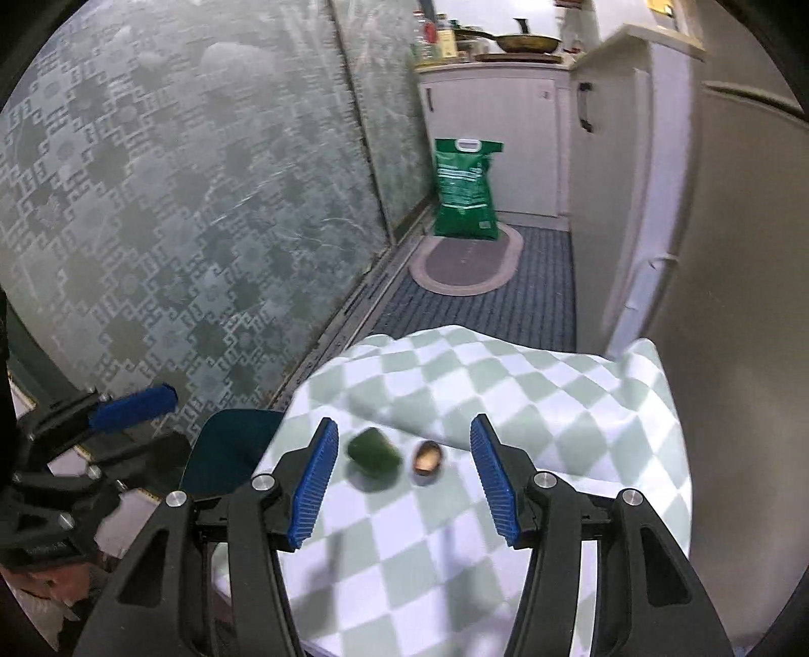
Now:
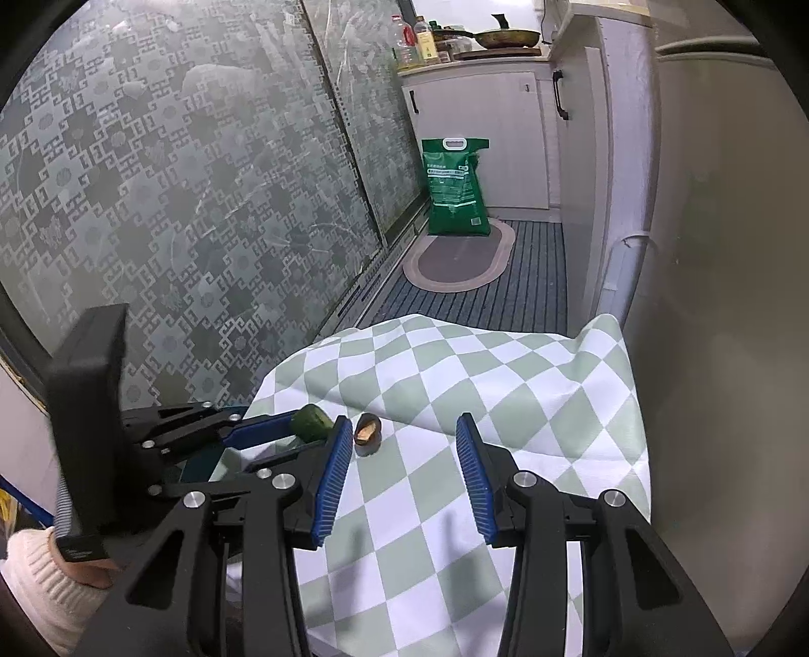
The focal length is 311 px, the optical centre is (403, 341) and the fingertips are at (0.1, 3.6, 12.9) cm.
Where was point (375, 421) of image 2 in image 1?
[435, 448]
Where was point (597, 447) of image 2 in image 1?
[649, 473]
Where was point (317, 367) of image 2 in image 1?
[359, 383]
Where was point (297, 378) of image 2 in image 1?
[336, 394]
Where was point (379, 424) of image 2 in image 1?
[440, 452]
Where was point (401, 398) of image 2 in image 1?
[460, 423]
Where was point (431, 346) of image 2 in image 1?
[483, 365]
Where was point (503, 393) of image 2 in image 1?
[566, 421]
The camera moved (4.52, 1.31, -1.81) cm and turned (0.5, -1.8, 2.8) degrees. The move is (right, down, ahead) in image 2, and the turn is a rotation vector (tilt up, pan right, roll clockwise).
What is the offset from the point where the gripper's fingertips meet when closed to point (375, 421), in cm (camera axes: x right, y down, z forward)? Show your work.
Match in image 1: (435, 448)
Lens distortion: small
Corrected for the turn = (435, 448) rotated by (-0.5, 1.8, -2.8) degrees = (450, 450)
Parallax in x = 450 - 375 = 75 px
Pixels from centre = 450 - 403 = 47 px
Depth = (focal length * move right - pixels from centre * move ahead) / parallax = (311 * 4.52 - 47 * (-1.81)) / 75 = (1405.72 - (-85.07)) / 75 = 1490.79 / 75 = 19.9 cm
Right of the camera ≈ -1.9 cm
Down from the camera ≈ 5.3 cm
Offset = (right, down, depth) - fingertips = (-1.9, 5.3, 19.9) - (0.1, 3.6, 12.9) = (-2.0, 1.7, 7.0) cm
Between the fingers? no
